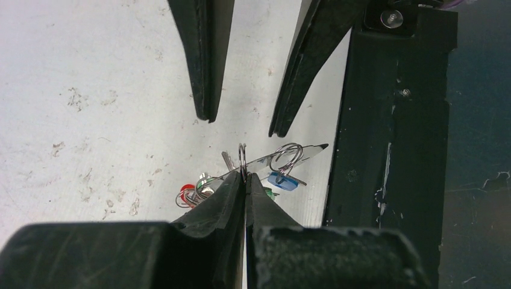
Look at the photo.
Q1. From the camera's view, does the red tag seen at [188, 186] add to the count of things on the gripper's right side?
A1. No.

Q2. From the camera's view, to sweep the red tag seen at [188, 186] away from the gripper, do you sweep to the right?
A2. No.

